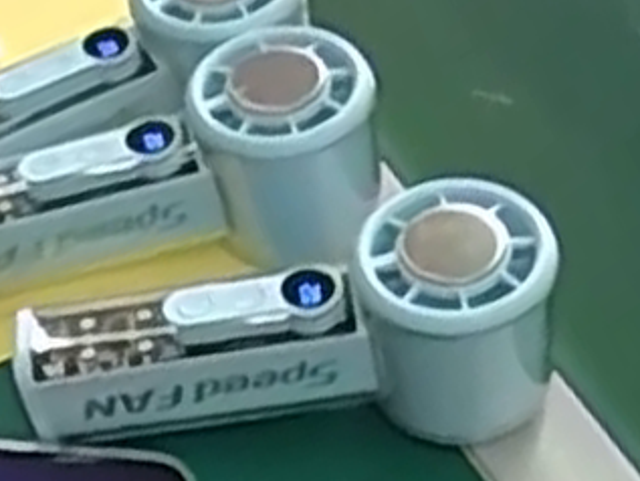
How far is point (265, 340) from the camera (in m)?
0.41
